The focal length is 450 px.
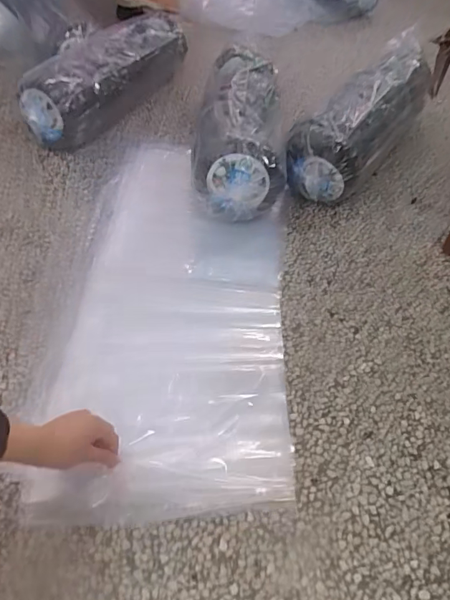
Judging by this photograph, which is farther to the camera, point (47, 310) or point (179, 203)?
point (179, 203)

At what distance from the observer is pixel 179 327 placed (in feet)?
2.520

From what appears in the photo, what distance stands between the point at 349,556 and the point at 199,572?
0.601 feet

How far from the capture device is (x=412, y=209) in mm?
1010

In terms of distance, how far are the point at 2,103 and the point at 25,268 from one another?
2.190 ft

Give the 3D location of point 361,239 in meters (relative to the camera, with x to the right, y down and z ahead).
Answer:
(0.291, -0.130, 0.939)

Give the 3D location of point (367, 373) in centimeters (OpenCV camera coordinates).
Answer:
(23.1, 11.9, 72.9)

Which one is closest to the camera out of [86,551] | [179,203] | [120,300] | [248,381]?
[86,551]

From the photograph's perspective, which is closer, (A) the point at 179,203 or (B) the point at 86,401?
(B) the point at 86,401

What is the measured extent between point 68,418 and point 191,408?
0.565ft

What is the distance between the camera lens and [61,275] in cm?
85.9

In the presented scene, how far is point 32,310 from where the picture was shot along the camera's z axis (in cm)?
80.3

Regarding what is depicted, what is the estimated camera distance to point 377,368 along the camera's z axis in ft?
2.415

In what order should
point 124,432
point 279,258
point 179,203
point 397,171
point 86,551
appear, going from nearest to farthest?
1. point 86,551
2. point 124,432
3. point 279,258
4. point 179,203
5. point 397,171

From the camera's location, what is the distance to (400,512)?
0.595 m

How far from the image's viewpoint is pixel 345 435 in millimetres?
662

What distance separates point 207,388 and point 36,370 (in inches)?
10.56

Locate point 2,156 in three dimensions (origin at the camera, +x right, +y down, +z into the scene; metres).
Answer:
(-0.539, -0.348, 1.099)

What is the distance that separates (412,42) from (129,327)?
1097 mm

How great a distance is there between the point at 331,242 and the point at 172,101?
2.303 ft

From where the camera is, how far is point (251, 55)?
109.8cm

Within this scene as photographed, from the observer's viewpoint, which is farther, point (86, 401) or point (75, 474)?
point (86, 401)

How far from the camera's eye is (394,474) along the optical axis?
0.627m
